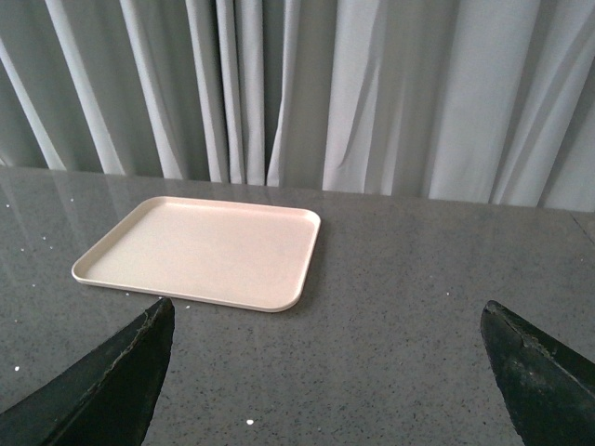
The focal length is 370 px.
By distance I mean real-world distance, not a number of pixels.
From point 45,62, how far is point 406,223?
2.320ft

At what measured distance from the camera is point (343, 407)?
1.076 feet

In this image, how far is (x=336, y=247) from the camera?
0.533 m

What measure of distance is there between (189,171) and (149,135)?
0.101 m

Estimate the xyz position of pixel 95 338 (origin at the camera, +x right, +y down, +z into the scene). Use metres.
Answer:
(-0.217, 0.120, 0.394)

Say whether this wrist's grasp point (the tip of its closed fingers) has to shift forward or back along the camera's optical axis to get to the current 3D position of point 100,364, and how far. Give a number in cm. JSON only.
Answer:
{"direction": "back", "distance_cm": 2.9}

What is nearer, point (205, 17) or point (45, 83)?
point (205, 17)

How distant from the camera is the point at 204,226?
58.3 centimetres

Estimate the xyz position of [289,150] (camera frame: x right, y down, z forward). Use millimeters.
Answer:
(-15, -139, 665)

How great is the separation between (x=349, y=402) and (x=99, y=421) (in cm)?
30.2

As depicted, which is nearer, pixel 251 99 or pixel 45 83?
pixel 251 99

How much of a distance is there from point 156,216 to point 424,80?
0.473 meters

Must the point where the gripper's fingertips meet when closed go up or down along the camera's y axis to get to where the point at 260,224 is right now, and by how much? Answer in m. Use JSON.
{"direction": "up", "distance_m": 0.027}

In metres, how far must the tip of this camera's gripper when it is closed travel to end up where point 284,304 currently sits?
0.333

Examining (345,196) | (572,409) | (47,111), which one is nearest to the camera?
(572,409)

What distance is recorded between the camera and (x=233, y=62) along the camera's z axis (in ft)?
1.903

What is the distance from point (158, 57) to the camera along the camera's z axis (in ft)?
2.000

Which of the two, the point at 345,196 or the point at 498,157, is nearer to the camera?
the point at 498,157

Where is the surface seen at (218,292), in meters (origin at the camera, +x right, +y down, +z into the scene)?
(-0.097, 0.079, 0.452)

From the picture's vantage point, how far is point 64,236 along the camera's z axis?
56.0cm

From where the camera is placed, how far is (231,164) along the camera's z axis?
27.41 inches

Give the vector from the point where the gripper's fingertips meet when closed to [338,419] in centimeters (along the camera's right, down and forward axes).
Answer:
(2.8, 14.4, 21.8)

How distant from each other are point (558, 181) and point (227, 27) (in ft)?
1.879

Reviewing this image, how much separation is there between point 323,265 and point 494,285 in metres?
0.216

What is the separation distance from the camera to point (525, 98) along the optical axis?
1.718 feet

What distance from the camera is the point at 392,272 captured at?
1.587 ft

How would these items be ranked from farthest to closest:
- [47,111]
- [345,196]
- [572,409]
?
[47,111] > [345,196] > [572,409]
